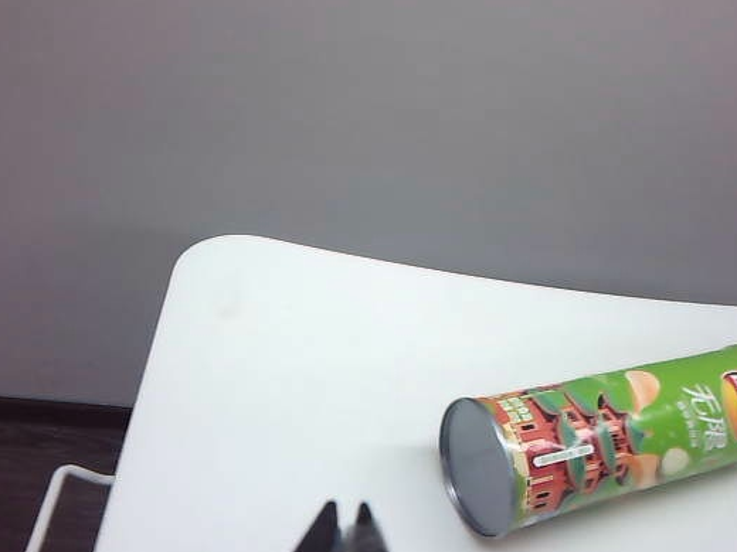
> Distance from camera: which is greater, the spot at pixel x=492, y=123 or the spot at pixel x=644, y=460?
the spot at pixel x=492, y=123
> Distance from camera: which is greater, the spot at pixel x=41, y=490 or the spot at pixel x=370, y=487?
the spot at pixel x=41, y=490
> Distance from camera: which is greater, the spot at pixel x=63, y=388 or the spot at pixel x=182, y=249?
the spot at pixel x=63, y=388
